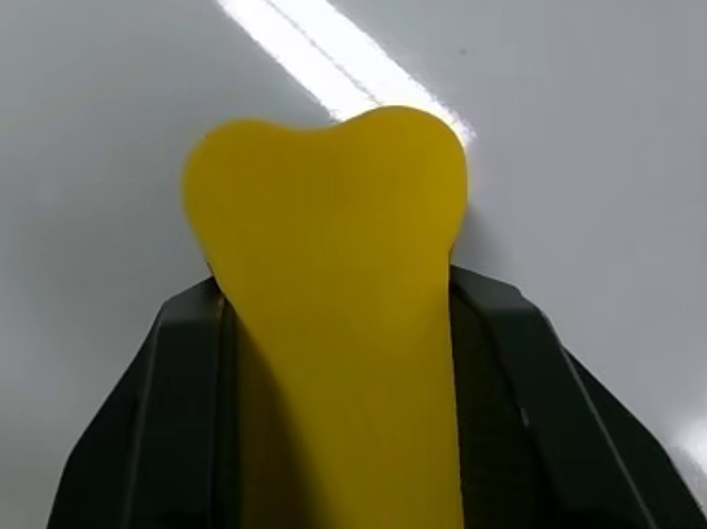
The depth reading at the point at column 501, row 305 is 0.084 m.
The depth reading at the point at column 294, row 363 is 0.086 m.
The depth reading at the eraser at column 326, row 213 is 0.089 m.
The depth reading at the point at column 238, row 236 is 0.089 m.
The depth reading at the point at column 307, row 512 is 0.085 m.
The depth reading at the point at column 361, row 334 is 0.087 m.
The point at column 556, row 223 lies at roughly 0.113 m from the camera.
